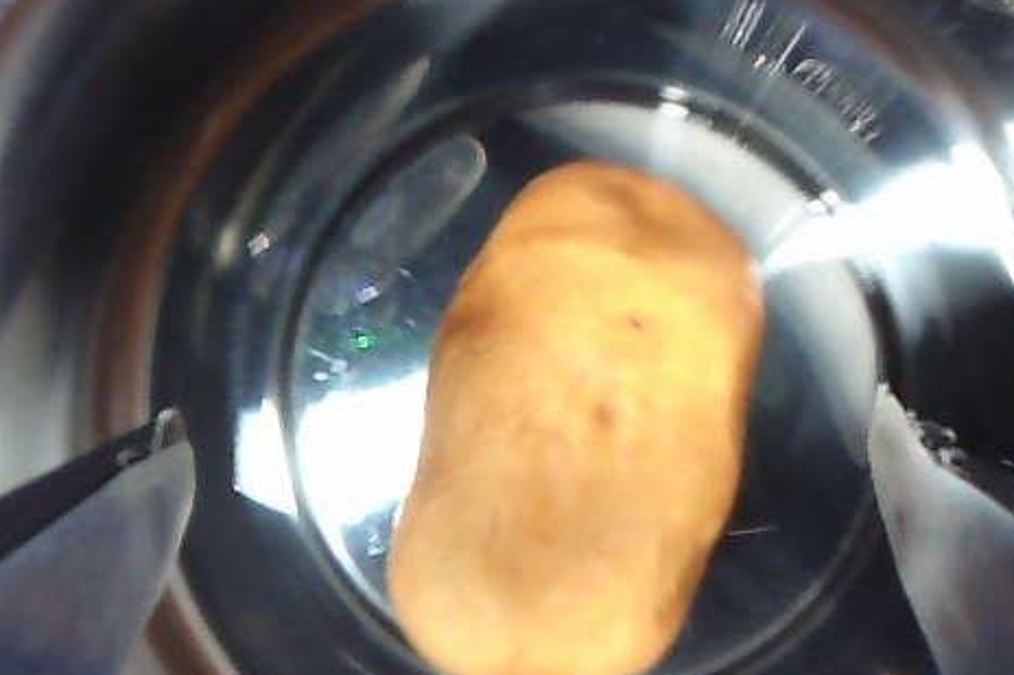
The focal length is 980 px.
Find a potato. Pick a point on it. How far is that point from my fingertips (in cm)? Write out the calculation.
Where the fingertips would meet: at (539, 440), depth ~ 13.4 cm
Potato: at (597, 346), depth ~ 15.4 cm
Ahead = object depth - fingertip depth = 15.4 - 13.4 = 2.0 cm
Right of the fingertips ~ 0.9 cm
Down from the fingertips ~ -1.1 cm
Straight-line distance = sqrt(ahead**2 + right**2 + down**2) = sqrt(2.0**2 + 0.9**2 + (-1.1)**2) = 2.5 cm
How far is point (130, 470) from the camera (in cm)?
11.0
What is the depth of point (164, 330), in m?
0.20
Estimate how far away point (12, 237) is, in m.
0.16
